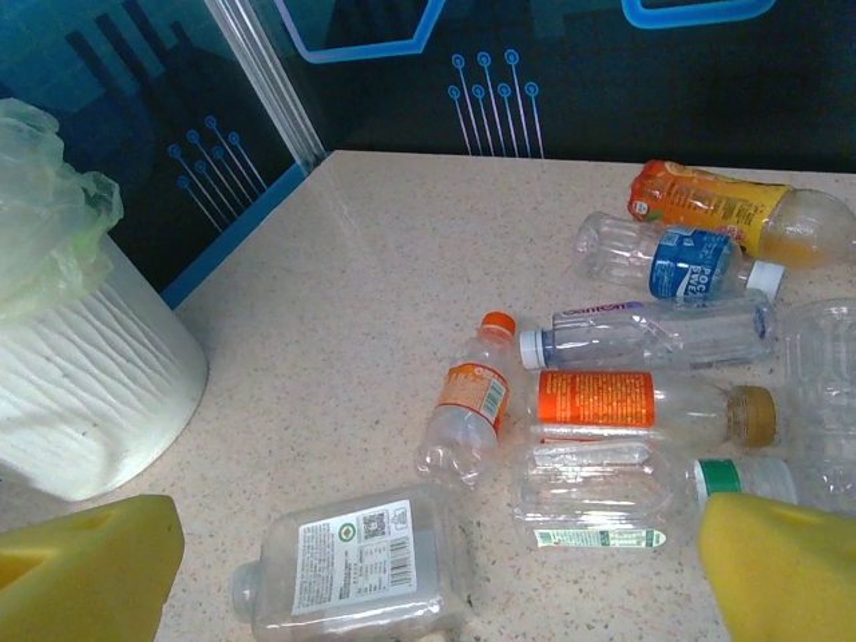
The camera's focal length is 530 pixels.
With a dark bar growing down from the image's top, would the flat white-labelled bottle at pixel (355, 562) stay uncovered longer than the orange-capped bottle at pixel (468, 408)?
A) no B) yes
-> B) yes
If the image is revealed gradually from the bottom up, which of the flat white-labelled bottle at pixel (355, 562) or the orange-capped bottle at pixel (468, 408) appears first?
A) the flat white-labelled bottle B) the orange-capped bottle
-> A) the flat white-labelled bottle
